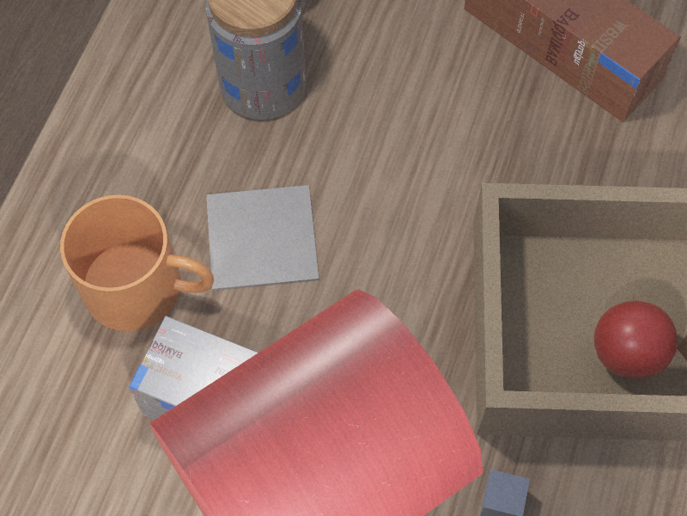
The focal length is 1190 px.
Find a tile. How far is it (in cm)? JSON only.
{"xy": [261, 237], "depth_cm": 107.6}
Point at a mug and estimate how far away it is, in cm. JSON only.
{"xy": [122, 257], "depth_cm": 106.7}
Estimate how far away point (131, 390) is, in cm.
95.0
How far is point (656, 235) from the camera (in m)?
1.067
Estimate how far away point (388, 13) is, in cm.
118.4
